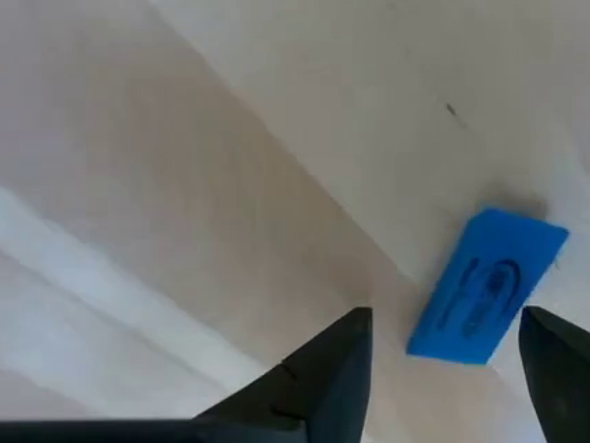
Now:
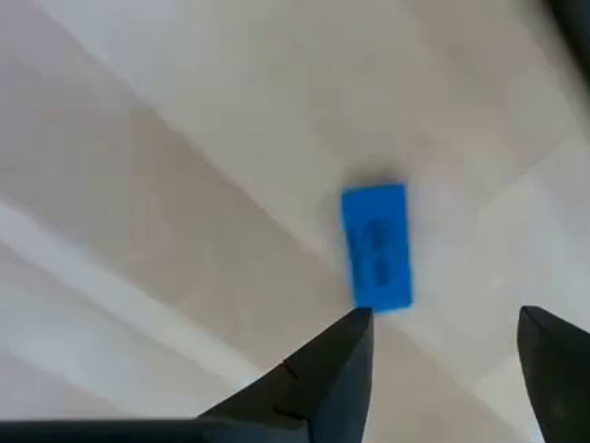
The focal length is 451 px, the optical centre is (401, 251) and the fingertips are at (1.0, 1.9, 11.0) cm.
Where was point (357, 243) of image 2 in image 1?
[468, 281]
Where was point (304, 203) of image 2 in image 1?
[416, 223]
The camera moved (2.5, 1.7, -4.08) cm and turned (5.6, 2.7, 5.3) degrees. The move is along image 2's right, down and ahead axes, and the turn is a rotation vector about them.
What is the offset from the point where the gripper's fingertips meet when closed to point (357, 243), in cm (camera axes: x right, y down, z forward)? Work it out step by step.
Same point in image 1: (468, 281)
Lens distortion: small
With the camera's turn undone = (468, 281) rotated by (-5.6, -2.7, -5.3) degrees = (452, 320)
Parallax in x = 452 - 357 = 95 px
Pixels from centre = 452 - 401 = 51 px
Depth = (focal length * move right - pixels from centre * move ahead) / parallax = (451 * 2.5 - 51 * (-4.08)) / 95 = (1127.5 - (-208.08)) / 95 = 1335.58 / 95 = 14.1 cm
Right of the camera = (x - centre x) * depth / focal length = (357 - 401) * 14.1 / 451 = -1.4 cm
Down from the camera = (y - centre y) * depth / focal length = (243 - 251) * 14.1 / 451 = -0.3 cm
From the fingertips = (right, down, depth) - fingertips = (-1.4, -0.3, 14.1) - (1.0, 1.9, 11.0) = (-2.4, -2.2, 3.1) cm
If I closed now, would that point be between the fingertips? no
